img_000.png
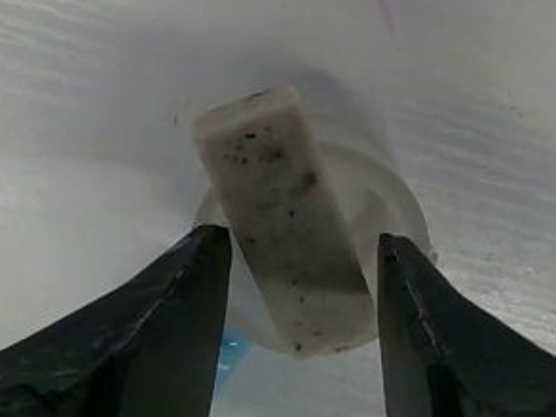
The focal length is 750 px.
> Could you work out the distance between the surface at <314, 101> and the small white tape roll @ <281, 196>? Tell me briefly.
31 millimetres or so.
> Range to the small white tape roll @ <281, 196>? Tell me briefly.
That's 140 millimetres.
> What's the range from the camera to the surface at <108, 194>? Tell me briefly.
Depth: 169 millimetres.
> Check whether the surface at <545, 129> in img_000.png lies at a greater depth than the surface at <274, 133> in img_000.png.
yes
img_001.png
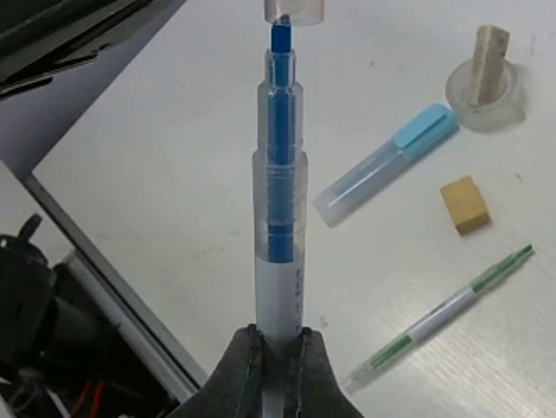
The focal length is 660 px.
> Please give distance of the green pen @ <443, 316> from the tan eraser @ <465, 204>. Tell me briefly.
My estimate is 75 millimetres.
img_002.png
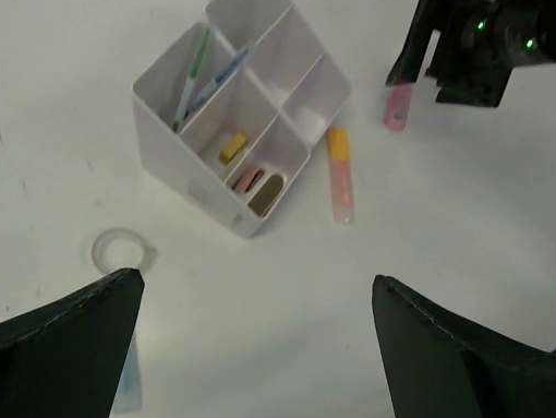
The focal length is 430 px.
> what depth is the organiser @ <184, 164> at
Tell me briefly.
The organiser @ <184, 164> sits about 378 millimetres away.
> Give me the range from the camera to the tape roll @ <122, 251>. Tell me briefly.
413 millimetres or so.
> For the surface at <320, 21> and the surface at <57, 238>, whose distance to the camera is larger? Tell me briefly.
I'd go with the surface at <320, 21>.
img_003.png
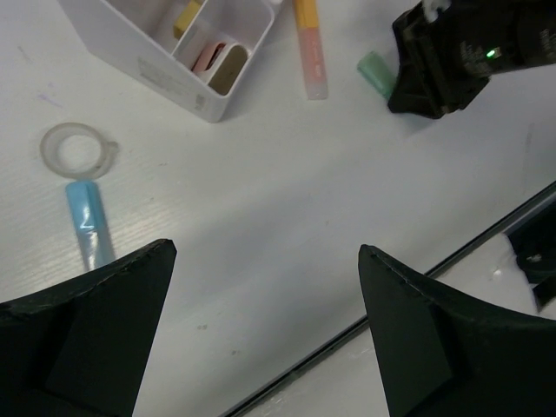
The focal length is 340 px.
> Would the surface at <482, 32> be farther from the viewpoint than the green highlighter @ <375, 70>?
no
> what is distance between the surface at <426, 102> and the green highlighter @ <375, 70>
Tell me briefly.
Close to 73 millimetres.
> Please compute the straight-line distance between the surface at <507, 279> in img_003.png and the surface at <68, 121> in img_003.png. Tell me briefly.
It's about 516 millimetres.
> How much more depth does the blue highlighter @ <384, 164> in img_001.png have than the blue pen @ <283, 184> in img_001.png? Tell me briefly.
353 millimetres.
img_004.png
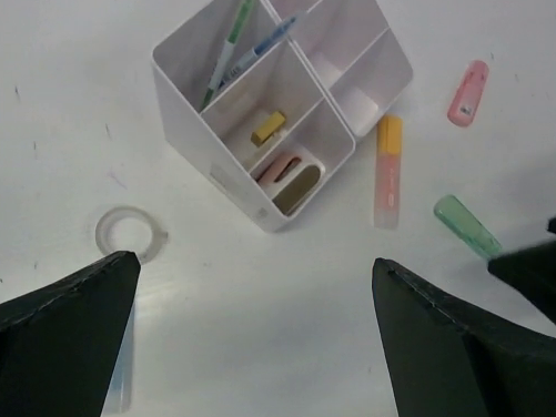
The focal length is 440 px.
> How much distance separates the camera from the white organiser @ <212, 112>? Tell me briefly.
Approximately 319 millimetres.
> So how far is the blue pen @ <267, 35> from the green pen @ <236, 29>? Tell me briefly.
They're about 25 millimetres apart.
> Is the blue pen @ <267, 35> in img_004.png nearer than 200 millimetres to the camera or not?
no
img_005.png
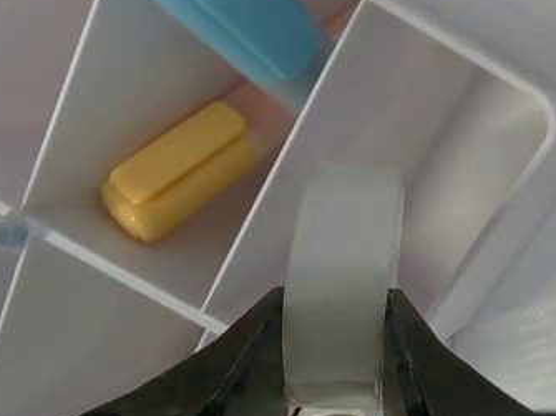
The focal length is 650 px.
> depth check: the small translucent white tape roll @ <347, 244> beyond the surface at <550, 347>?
no
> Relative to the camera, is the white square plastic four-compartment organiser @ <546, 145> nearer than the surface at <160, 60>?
yes
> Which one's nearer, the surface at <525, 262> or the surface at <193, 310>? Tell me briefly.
The surface at <193, 310> is closest.
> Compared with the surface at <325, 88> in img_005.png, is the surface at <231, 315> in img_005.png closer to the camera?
no
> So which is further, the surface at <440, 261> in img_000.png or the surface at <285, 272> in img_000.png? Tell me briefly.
Farther: the surface at <440, 261> in img_000.png
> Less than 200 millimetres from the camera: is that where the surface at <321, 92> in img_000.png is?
yes
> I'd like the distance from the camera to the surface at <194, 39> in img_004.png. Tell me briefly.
It's about 312 millimetres away.
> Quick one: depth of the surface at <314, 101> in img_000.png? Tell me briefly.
Estimated at 162 millimetres.
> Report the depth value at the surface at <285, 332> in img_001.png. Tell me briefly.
The depth is 132 millimetres.
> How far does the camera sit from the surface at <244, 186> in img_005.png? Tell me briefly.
205 millimetres.
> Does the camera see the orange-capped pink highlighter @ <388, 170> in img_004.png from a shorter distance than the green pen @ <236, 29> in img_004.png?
no
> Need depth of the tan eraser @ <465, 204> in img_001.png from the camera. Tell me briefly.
Around 424 millimetres.
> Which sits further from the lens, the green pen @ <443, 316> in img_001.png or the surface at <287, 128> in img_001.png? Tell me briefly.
Looks like the green pen @ <443, 316> in img_001.png.
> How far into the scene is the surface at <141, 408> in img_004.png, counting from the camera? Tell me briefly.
The camera is 351 millimetres from the surface at <141, 408> in img_004.png.
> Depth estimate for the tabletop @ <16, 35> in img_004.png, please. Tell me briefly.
It's about 400 millimetres away.
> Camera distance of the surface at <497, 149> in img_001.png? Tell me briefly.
Somewhere near 447 millimetres.
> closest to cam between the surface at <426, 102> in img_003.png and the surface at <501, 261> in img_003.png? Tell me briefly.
The surface at <426, 102> in img_003.png is closer.
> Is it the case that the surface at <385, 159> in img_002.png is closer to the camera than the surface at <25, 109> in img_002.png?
no
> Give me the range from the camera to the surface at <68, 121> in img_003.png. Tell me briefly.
305 millimetres or so.
